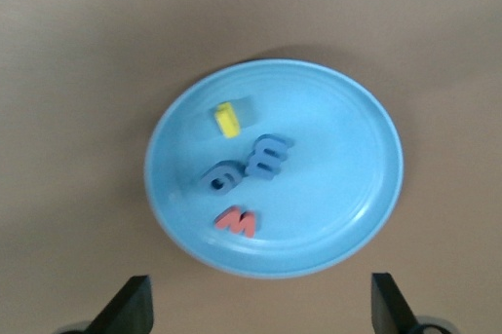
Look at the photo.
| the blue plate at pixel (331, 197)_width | 196 mm. |
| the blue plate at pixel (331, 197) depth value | 330 mm. |
